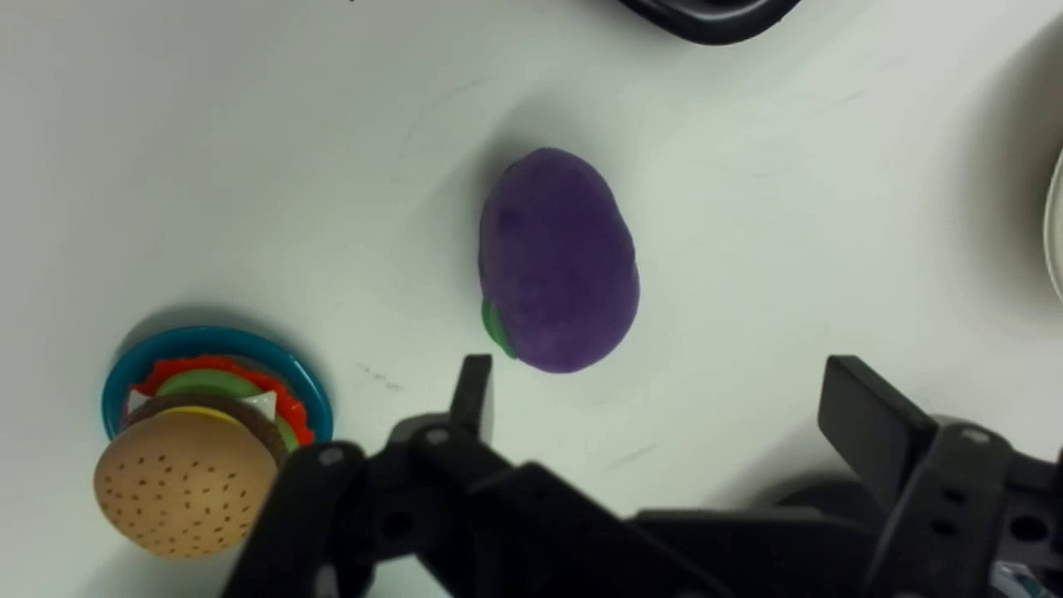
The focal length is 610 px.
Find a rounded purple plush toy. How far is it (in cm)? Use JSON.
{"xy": [559, 272], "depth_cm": 21.1}
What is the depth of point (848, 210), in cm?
28.5
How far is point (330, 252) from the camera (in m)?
0.27
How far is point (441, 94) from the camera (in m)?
0.25
